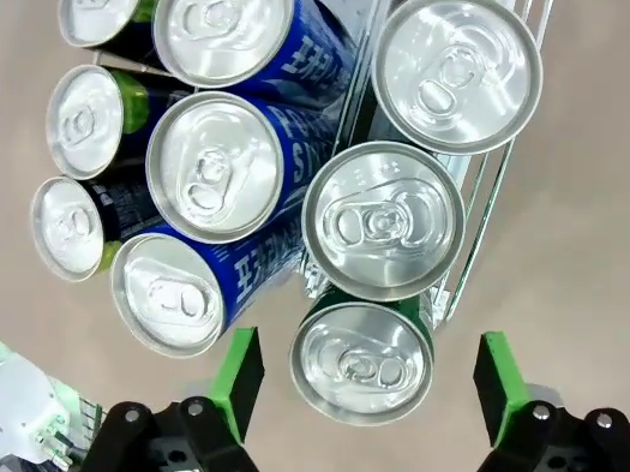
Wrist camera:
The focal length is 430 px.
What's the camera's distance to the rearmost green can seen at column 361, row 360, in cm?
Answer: 15.0
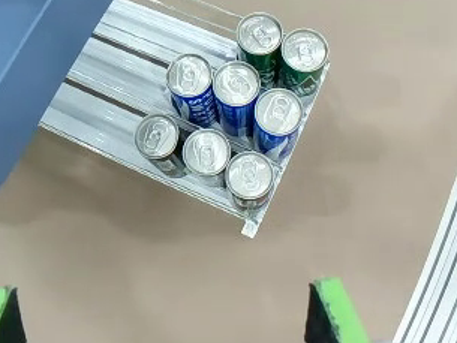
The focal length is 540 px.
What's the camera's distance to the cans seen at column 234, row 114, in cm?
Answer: 59.4
